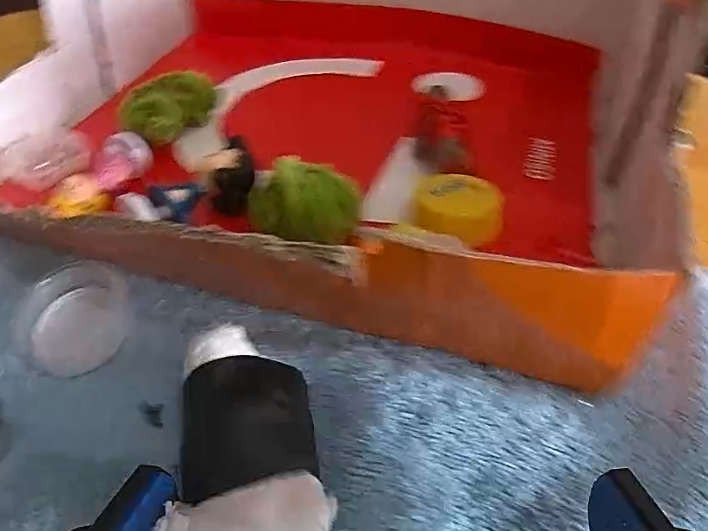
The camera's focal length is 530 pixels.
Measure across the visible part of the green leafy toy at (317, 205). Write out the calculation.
True size ≈ 3.8 cm
Edges: (254, 187), (359, 218)
Size in pixels = √((359 − 254)² + (218 − 187)²) = 109 px
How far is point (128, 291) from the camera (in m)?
0.17
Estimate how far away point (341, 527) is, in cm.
12.5
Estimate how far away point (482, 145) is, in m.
0.24
